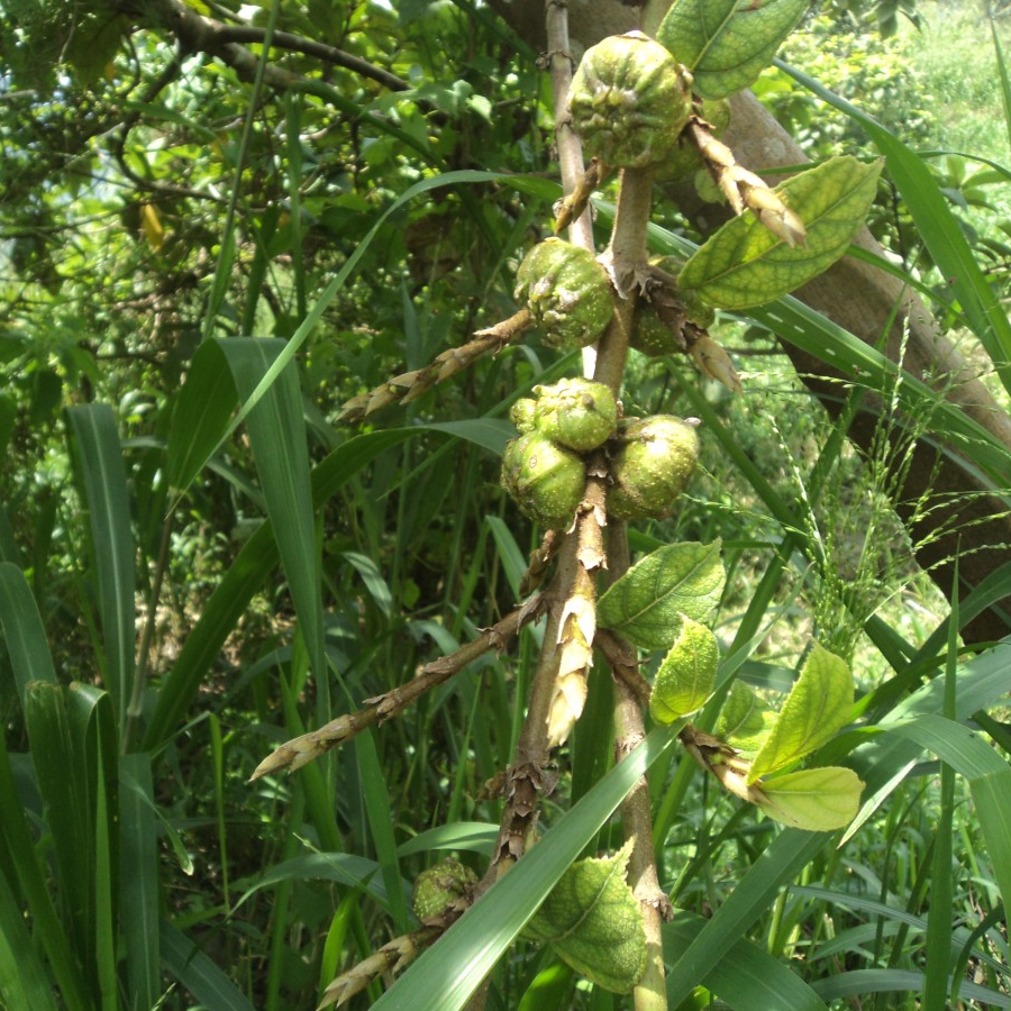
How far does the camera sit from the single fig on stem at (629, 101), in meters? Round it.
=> Depth: 0.50 meters.
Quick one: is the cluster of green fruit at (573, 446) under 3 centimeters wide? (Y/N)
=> N
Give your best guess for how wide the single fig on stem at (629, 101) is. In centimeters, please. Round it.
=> Looks like 4 centimeters.
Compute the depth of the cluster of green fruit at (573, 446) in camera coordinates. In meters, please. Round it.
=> Somewhere near 0.50 meters.
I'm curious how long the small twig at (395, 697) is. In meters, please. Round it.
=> Roughly 0.10 meters at its longest.
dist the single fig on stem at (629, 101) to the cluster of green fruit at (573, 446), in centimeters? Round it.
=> About 10 centimeters, straight-line.
